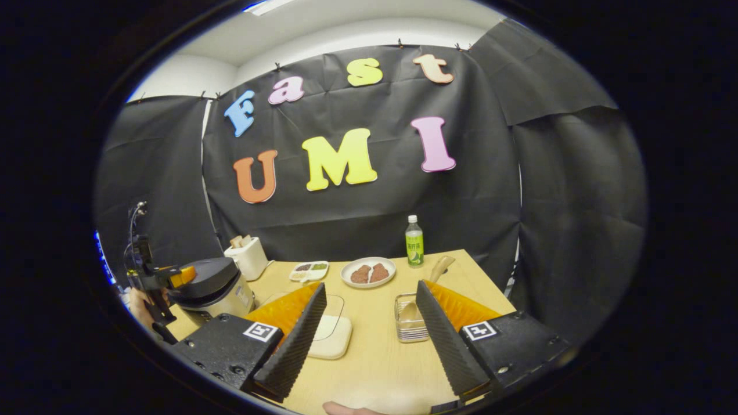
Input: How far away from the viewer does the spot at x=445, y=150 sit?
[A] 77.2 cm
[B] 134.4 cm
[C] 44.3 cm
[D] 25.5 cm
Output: [A]
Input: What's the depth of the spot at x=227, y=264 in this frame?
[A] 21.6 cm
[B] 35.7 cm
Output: [B]
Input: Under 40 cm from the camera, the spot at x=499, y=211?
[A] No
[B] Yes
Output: [A]
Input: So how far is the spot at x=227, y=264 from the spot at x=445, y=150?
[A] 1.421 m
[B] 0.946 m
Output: [B]
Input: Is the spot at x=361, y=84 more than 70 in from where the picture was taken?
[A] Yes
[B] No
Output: [B]
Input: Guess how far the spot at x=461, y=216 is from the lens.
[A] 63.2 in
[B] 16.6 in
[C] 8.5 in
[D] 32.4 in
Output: [D]
